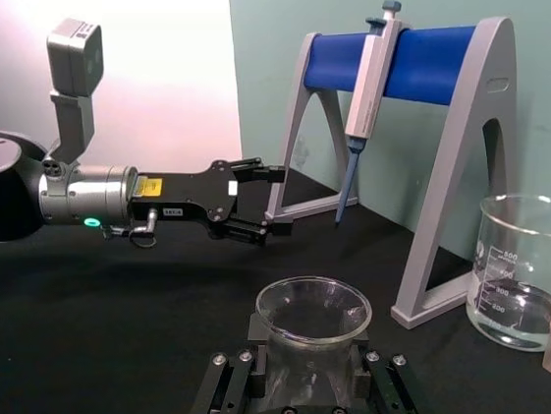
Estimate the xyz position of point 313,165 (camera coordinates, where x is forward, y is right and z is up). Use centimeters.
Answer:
(78.4, 7.8, 8.4)

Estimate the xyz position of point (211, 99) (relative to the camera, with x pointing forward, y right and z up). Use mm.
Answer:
(1042, -171, 288)

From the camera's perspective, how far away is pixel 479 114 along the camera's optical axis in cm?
31.5

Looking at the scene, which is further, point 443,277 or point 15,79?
point 15,79

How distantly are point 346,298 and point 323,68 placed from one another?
1.295ft

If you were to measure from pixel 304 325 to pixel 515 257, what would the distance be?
223mm

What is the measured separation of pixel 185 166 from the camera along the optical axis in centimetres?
108.7

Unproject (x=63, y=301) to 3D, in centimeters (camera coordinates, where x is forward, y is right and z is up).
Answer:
(42.8, -23.2, -10.3)

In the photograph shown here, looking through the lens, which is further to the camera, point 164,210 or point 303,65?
point 303,65

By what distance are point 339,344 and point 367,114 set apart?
29.7 cm

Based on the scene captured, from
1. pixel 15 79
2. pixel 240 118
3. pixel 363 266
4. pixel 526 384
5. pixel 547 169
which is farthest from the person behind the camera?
pixel 240 118

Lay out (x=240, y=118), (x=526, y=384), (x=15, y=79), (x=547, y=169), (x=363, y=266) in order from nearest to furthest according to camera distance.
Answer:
(x=526, y=384) → (x=547, y=169) → (x=363, y=266) → (x=15, y=79) → (x=240, y=118)

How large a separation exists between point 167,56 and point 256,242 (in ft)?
2.549

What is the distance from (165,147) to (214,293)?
2.315 ft

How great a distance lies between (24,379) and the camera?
0.329m

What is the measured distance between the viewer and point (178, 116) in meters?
1.029

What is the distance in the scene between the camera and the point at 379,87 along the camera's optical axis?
0.389 meters

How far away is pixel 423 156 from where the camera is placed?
0.516 metres

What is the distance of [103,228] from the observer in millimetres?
380

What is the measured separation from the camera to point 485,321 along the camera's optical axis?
1.132 ft

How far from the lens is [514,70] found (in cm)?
31.6

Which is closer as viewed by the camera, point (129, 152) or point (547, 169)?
point (547, 169)

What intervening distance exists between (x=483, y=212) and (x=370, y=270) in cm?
16.6
